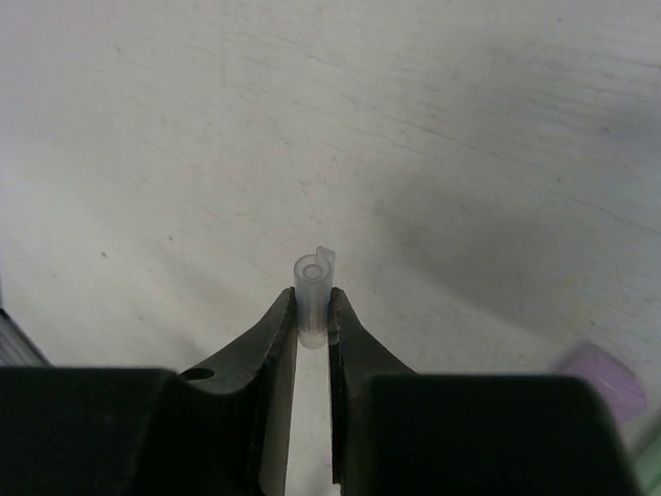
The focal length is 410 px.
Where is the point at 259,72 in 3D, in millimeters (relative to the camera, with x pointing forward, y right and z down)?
(217, -37, -93)

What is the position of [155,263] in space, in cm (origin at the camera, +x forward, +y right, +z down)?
(31.4, -13.5, 1.2)

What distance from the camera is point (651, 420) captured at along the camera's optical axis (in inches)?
5.78

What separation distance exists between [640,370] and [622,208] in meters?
0.060

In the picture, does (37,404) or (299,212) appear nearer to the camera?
(37,404)

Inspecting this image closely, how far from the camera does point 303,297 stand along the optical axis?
4.69 inches

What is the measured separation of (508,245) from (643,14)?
0.276 ft

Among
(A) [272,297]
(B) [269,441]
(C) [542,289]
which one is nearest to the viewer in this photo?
(B) [269,441]

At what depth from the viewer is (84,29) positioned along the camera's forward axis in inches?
11.95

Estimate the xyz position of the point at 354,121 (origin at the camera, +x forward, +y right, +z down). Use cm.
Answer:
(19.1, 1.1, -5.9)

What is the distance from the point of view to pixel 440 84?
16.5 centimetres

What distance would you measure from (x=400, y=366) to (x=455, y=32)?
13.6 cm

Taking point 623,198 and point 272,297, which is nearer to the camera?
point 623,198

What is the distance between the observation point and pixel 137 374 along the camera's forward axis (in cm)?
3.4

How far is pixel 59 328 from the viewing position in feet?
1.505

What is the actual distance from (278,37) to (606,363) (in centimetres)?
20.5

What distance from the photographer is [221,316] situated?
281 millimetres

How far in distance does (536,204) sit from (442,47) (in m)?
0.071

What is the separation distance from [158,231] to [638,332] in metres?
0.289

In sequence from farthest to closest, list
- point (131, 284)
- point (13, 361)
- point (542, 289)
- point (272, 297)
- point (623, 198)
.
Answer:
point (13, 361) → point (131, 284) → point (272, 297) → point (542, 289) → point (623, 198)

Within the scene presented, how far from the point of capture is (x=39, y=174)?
0.401m

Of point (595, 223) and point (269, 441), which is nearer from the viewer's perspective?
point (269, 441)

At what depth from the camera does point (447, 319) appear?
185 millimetres
